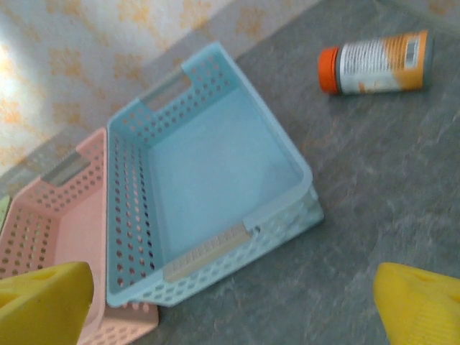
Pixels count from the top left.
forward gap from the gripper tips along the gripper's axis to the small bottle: 23.0 cm
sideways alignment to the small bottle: right 15.8 cm
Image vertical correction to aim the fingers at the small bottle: up
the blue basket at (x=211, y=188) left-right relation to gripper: left
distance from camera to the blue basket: 36.7 cm
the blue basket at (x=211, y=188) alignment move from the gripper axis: left 2.8 cm, then down 11.0 cm
